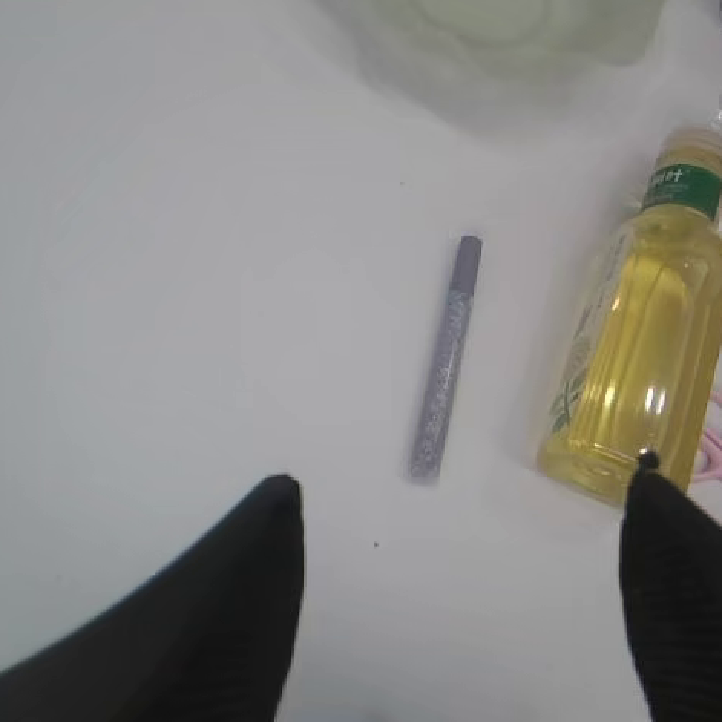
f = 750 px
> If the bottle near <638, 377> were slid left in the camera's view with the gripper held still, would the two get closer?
yes
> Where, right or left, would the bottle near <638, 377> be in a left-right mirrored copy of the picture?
left
